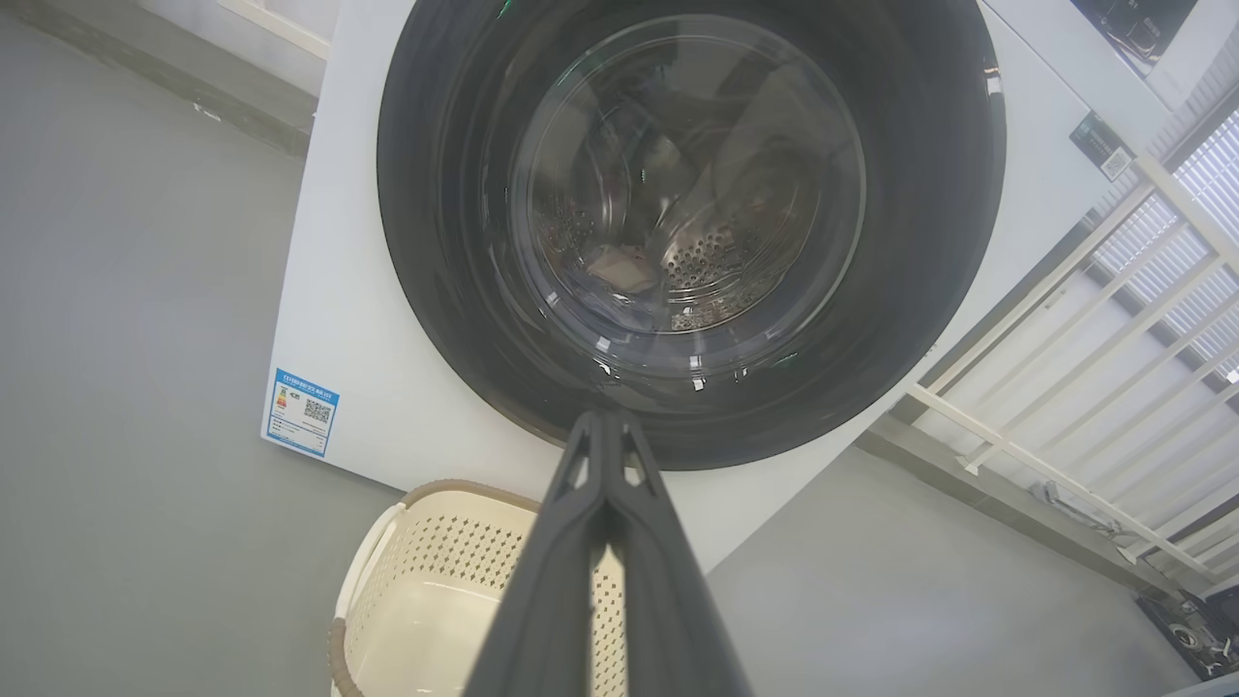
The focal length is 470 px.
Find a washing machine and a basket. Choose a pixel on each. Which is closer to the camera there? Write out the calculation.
Washing machine: at (678, 209), depth ≈ 42.0 cm
Basket: at (437, 558), depth ≈ 50.1 cm
Compare the depths: 42.0 < 50.1
Answer: washing machine
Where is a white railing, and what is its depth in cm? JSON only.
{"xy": [1069, 403], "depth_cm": 150.3}
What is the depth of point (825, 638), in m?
0.74
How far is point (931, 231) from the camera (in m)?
0.36
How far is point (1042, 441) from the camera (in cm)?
158.8
